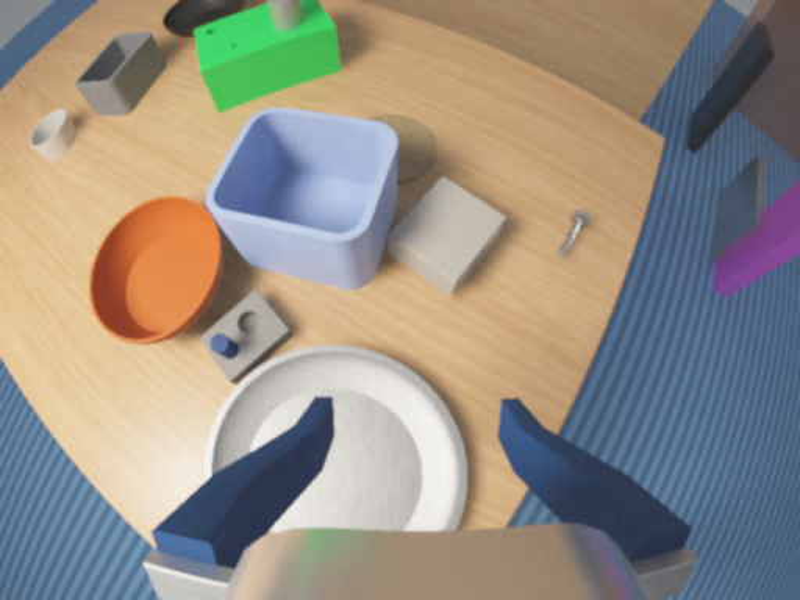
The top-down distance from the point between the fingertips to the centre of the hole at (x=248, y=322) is 14.4 cm.
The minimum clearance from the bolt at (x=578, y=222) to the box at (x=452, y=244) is 5.3 cm.
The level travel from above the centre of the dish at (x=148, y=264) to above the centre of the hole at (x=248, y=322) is 9.5 cm.
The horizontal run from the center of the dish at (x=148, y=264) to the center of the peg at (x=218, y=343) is 9.7 cm.
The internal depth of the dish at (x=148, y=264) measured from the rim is 3.5 cm.
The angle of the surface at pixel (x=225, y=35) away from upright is 89°.
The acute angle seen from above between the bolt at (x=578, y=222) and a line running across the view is 55°.
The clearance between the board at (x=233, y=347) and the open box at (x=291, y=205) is 2.4 cm.
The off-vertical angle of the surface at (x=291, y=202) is 90°.
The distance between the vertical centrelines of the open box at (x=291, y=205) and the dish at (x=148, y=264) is 14.4 cm.
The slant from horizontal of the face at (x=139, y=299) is 0°.
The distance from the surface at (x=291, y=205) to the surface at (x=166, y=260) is 12.6 cm.
